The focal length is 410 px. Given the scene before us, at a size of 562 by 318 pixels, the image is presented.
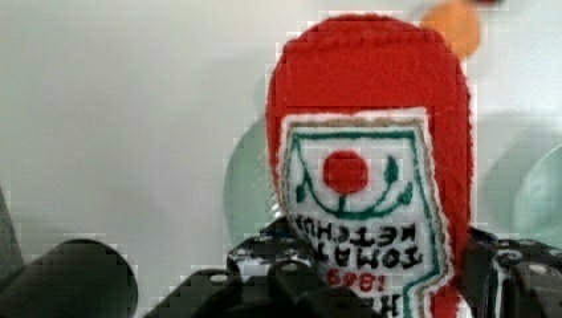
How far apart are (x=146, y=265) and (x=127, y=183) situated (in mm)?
78

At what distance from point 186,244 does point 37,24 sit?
0.238 meters

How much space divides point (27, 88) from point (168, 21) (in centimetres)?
14.3

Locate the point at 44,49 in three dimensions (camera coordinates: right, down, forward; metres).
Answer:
(-0.217, -0.094, 0.367)

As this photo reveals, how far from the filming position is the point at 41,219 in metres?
0.375

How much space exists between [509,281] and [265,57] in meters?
0.296

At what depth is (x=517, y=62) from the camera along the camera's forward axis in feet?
1.250

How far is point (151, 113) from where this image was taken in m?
0.377

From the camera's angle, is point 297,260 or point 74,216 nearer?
point 297,260

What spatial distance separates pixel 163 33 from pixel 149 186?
13.9 cm

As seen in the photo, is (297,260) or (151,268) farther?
(151,268)

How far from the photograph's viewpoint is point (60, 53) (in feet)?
1.205

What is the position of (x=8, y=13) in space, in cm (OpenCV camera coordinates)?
(-25.0, -12.7, 36.6)

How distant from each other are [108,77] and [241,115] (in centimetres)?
12.5

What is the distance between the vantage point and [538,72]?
0.381 m

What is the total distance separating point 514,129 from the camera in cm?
38.2

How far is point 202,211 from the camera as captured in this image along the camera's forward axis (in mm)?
380

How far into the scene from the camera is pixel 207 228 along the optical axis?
0.380m

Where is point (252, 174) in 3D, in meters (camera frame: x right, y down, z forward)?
(-0.032, 0.018, 0.380)

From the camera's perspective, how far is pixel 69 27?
364mm

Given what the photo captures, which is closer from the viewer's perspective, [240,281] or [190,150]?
[240,281]
